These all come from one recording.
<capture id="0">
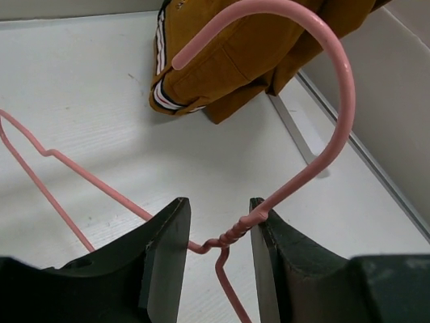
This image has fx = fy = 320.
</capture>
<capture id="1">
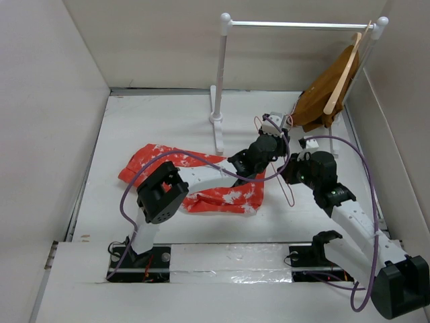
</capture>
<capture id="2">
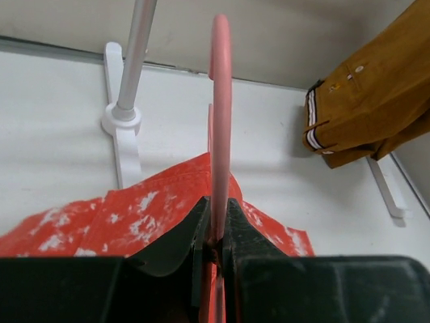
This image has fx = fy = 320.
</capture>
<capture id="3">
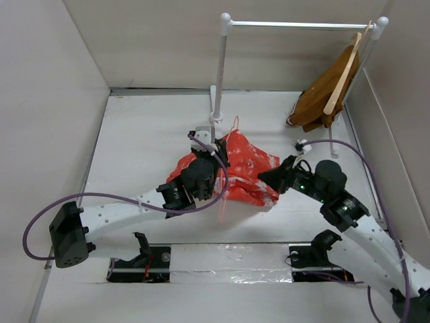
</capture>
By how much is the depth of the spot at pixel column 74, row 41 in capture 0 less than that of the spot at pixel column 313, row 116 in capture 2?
12.9 cm.

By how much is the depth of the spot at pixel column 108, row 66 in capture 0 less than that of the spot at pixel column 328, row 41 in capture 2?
27.1 cm.

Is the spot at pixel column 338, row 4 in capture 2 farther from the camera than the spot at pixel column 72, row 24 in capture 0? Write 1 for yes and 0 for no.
1

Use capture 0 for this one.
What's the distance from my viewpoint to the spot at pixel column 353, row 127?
53.1 cm.

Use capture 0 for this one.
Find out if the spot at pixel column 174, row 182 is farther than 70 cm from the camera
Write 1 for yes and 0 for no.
0

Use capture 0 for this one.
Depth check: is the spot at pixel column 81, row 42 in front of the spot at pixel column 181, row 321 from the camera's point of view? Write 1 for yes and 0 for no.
0

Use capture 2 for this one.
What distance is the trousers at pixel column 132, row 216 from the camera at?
31.8 cm.

